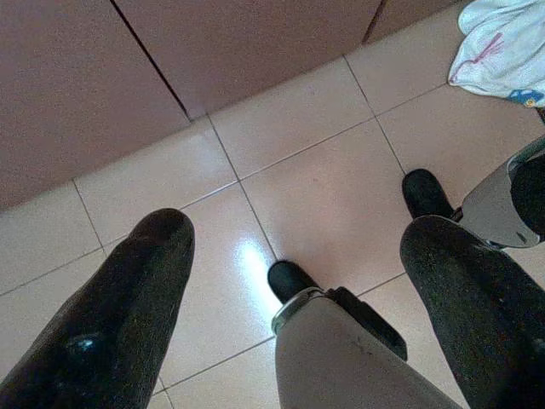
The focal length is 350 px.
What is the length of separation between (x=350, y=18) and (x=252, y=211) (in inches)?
14.74

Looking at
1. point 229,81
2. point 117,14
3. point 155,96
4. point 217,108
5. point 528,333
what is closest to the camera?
point 528,333

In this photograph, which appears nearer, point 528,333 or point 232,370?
point 528,333

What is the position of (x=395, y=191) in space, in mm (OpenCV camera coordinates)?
(235, -24, 664)

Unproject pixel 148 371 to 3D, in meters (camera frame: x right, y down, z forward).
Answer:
(-0.026, 0.034, 0.069)

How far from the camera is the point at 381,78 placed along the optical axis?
2.207ft

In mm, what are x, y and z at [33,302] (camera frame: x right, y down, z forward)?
(-463, 191, 655)

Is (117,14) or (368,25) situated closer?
(117,14)

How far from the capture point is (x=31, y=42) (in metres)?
0.29

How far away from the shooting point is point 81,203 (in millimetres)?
666

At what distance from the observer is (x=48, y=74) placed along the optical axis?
0.33 metres

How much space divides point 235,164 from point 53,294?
0.43 meters

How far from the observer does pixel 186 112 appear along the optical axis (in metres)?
0.57

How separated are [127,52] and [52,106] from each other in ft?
0.34

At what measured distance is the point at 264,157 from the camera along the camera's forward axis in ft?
2.20

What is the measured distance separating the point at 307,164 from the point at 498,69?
1.347 feet

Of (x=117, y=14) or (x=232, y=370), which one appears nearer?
(x=117, y=14)

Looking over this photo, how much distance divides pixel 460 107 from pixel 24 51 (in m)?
0.69

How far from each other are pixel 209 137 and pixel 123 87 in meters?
0.26

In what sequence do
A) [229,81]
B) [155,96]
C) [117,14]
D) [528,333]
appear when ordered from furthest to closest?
[229,81] > [155,96] > [117,14] > [528,333]

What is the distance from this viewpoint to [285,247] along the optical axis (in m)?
0.66

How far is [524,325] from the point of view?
0.06 meters

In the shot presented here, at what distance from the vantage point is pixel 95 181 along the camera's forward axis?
2.194 feet
